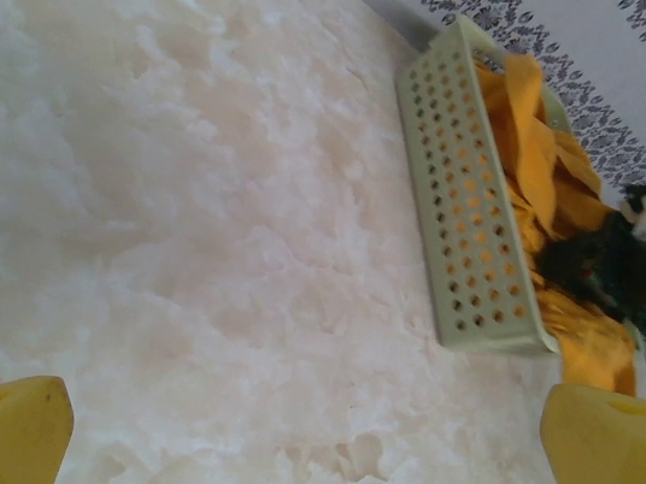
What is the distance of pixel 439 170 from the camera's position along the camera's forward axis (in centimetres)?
40.7

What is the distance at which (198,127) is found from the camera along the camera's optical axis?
0.281 meters

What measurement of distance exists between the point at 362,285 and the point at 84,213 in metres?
0.187

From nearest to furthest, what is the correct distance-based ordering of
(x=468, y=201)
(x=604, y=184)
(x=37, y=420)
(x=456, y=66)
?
(x=37, y=420) < (x=468, y=201) < (x=456, y=66) < (x=604, y=184)

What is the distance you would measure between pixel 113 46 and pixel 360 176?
7.79 inches

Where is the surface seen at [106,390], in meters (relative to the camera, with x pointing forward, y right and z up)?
(0.200, -0.093, -0.064)

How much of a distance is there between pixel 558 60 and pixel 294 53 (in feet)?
1.179

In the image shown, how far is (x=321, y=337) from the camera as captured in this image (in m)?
0.293

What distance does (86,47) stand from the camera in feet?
0.808

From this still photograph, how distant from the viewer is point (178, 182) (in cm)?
25.9

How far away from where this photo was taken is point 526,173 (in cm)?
40.4

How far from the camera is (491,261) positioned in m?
0.356

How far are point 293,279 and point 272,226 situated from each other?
0.116ft

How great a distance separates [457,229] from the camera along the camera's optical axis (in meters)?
0.384

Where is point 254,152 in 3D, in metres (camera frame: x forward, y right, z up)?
(0.306, -0.044, 0.058)

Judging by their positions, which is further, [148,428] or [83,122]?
[83,122]

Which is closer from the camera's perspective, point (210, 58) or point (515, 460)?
point (210, 58)

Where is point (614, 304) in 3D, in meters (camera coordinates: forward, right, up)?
(0.395, 0.237, -0.051)

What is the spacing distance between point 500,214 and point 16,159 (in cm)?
31.1

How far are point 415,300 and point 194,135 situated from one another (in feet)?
0.674

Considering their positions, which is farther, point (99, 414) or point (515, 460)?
point (515, 460)

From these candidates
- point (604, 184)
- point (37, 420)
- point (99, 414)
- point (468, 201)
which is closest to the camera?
point (37, 420)

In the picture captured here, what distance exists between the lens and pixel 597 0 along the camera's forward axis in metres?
0.492
